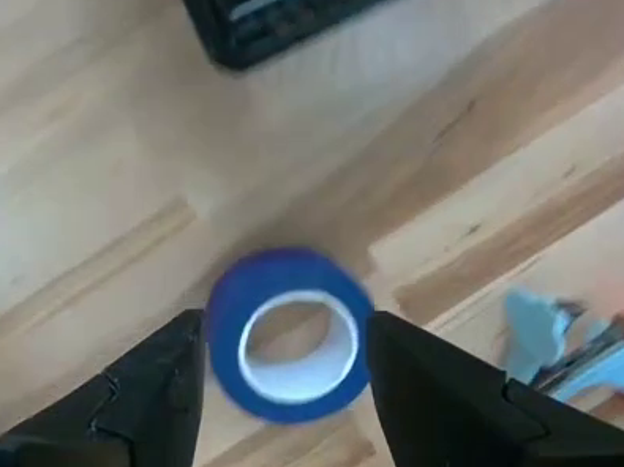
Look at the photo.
The spot at pixel (19, 399) is less than 30 cm from camera, true? (Y/N)
Y

Which of these two is further from the camera: the spot at pixel (571, 147), the roll seen at (274, 393)?
The spot at pixel (571, 147)

From the camera, how far is the spot at pixel (130, 63), in cm?
16 cm

Give me the direct distance from the spot at pixel (67, 30) to the roll seen at (274, 393). [cm]
14 cm

